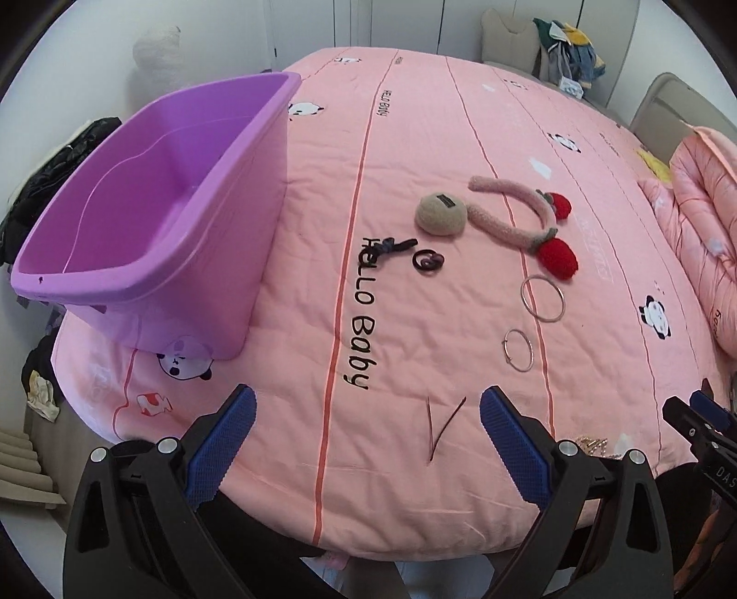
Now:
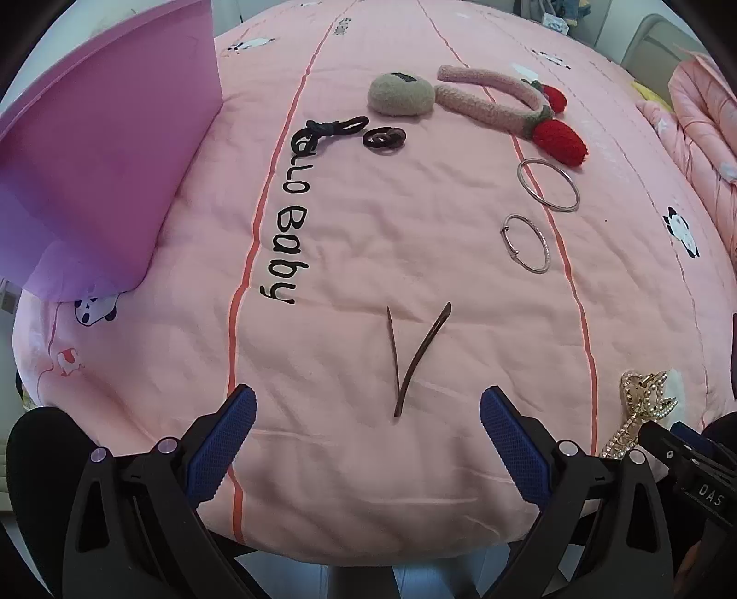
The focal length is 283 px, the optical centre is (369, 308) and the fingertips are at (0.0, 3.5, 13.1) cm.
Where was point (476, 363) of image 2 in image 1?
[478, 432]
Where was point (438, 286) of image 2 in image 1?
[458, 382]
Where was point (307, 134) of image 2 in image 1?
[370, 251]
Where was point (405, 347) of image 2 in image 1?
[437, 420]
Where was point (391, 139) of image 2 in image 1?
[433, 265]
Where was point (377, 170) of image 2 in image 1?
[422, 290]
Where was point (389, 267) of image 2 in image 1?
[428, 368]
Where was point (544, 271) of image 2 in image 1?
[528, 370]
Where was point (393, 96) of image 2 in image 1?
[437, 221]
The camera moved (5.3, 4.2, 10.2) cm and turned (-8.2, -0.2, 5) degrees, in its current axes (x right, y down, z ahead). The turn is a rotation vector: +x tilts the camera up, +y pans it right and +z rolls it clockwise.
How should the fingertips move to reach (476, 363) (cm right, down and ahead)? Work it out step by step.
Match in image 1: (478, 432)
Lens distortion: too large to triangulate
Estimated depth ≈ 16.1 cm
Right of the camera ≈ 6.5 cm
Down from the camera ≈ 3.3 cm
From the fingertips = (right, down, depth) − fingertips = (6.5, 3.3, 16.1) − (0.0, 3.5, 13.1) = (6.5, -0.2, 3.0) cm
Between the fingers? no
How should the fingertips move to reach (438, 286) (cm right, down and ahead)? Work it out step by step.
Match in image 1: (458, 382)
Lens distortion: too large to triangulate
Estimated depth ≈ 17.9 cm
Right of the camera = (x − centre x) × depth / focal length = (438 − 369) × 17.9 / 283 = 4.4 cm
Down from the camera = (y − centre y) × depth / focal length = (286 − 308) × 17.9 / 283 = -1.4 cm
From the fingertips = (right, down, depth) − fingertips = (4.4, -1.4, 17.9) − (0.0, 3.5, 13.1) = (4.4, -4.9, 4.8) cm
Between the fingers? no
